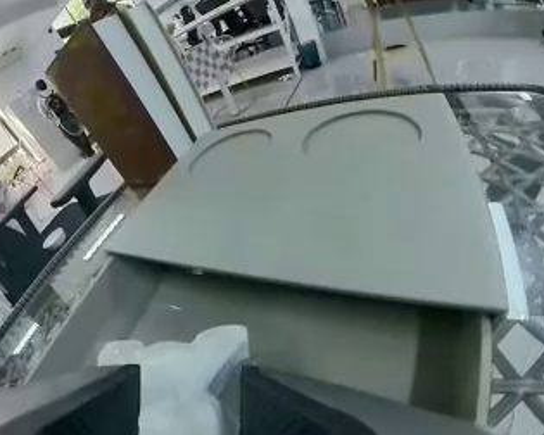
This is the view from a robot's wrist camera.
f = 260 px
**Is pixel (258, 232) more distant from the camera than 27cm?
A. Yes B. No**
B

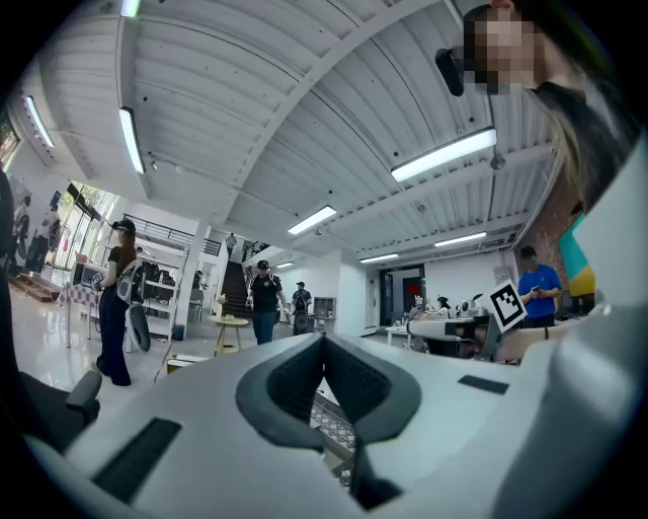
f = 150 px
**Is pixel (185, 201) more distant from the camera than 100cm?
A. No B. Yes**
B

